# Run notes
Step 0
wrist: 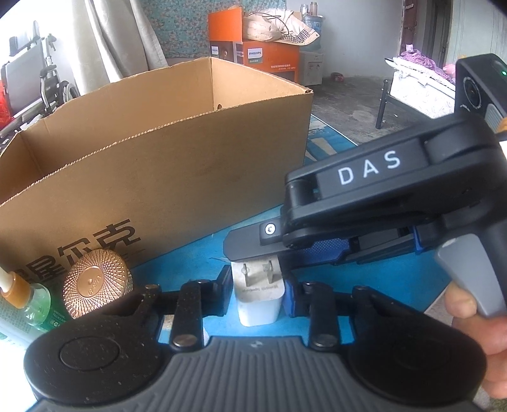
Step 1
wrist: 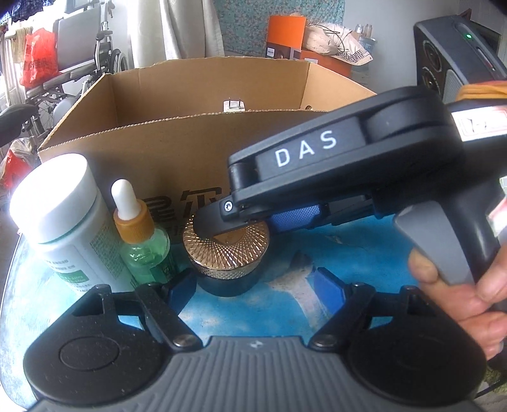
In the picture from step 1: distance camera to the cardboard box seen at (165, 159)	0.13 m
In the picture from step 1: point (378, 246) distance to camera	0.21 m
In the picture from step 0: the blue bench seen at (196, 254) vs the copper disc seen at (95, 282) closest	the copper disc
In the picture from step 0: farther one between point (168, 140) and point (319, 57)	point (319, 57)
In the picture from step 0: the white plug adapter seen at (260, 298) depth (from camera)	0.12 m
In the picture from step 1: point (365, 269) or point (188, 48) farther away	point (188, 48)
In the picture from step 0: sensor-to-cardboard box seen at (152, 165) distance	0.13 m
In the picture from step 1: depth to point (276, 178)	0.08 m
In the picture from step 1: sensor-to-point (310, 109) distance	0.35 m
